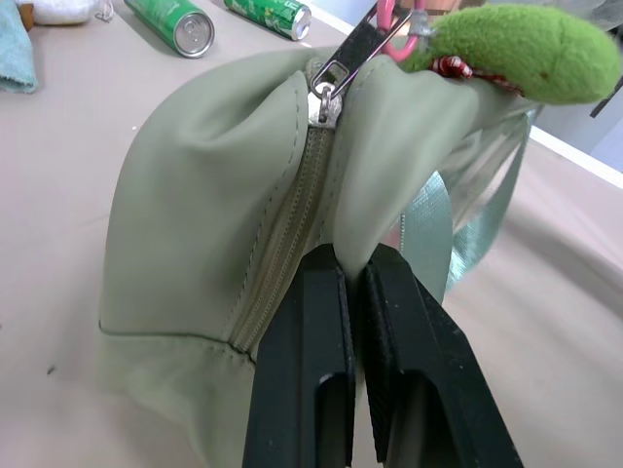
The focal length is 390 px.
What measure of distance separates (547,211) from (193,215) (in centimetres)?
47.5

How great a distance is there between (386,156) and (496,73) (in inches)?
1.80

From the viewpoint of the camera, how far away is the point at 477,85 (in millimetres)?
100

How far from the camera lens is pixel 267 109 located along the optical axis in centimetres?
9.1

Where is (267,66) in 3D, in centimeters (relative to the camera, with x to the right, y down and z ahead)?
(-1.2, -4.5, 10.0)

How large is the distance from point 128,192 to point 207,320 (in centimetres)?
4.2

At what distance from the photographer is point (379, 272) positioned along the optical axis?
0.240 ft

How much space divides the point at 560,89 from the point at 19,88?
36.5 centimetres

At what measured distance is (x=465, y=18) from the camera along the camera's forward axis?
0.10m

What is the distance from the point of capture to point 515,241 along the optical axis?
382 millimetres

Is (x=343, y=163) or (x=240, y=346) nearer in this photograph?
(x=343, y=163)

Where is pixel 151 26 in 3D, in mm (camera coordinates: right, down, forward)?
(-186, -243, 437)

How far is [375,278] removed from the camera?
7.3 centimetres

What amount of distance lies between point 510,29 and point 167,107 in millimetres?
89

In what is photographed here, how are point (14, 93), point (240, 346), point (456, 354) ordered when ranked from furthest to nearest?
point (14, 93)
point (240, 346)
point (456, 354)

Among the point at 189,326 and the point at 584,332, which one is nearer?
the point at 189,326

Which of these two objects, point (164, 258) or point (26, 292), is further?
point (26, 292)

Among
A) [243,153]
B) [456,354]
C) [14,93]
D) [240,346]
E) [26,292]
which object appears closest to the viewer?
[456,354]

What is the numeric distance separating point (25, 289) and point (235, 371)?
0.14 m

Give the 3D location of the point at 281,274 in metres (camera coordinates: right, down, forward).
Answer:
(-0.008, 0.010, 0.104)

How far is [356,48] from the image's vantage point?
96mm

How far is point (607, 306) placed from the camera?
34.8 cm

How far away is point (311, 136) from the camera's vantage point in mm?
92
